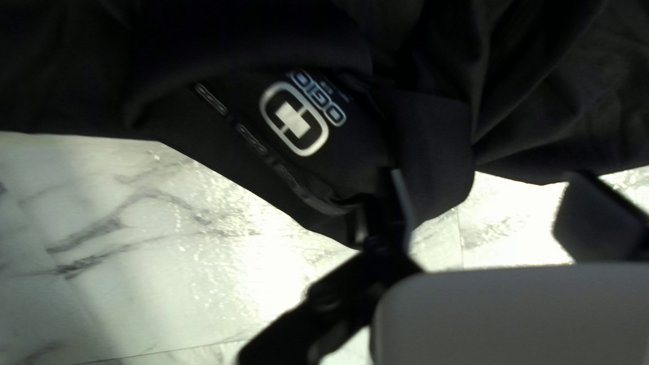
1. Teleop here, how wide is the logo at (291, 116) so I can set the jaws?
roughly 0.024 metres
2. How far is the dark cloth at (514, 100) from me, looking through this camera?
0.184 metres from the camera.
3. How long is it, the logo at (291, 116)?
Around 0.039 metres long.
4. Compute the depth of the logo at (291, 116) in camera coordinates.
0.179 metres, roughly.
